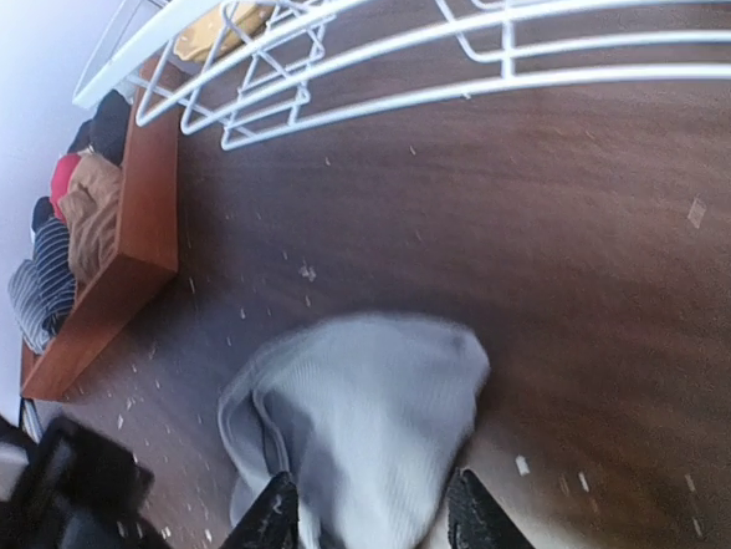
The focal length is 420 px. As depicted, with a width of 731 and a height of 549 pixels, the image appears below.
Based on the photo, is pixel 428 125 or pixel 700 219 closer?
pixel 700 219

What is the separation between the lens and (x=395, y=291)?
0.554 feet

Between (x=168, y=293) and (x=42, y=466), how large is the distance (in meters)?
0.174

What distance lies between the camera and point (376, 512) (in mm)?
139

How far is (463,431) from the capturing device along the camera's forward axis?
135mm

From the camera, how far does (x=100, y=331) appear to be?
1.017 ft

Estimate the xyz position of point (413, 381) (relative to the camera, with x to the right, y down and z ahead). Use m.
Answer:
(0.017, 0.038, 0.148)

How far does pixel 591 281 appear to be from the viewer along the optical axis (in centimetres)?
12.5

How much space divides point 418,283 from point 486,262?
0.094ft

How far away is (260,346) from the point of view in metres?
0.207

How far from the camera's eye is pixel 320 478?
6.13 inches

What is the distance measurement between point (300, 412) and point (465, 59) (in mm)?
175

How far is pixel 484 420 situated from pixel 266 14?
1.084 feet

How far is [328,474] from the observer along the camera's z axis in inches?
6.05

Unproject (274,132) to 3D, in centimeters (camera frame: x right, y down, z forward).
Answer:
(-5.6, -8.7, 24.6)

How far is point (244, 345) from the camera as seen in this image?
0.215 metres

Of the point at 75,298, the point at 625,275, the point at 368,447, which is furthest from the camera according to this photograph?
the point at 75,298

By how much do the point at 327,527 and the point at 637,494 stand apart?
114 millimetres

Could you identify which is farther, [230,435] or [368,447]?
[230,435]

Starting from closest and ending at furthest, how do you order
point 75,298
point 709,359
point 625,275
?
point 709,359, point 625,275, point 75,298

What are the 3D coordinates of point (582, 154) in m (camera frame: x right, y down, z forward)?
(0.079, -0.043, 0.135)

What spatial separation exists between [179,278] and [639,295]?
26.8 cm

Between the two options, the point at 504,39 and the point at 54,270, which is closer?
the point at 504,39
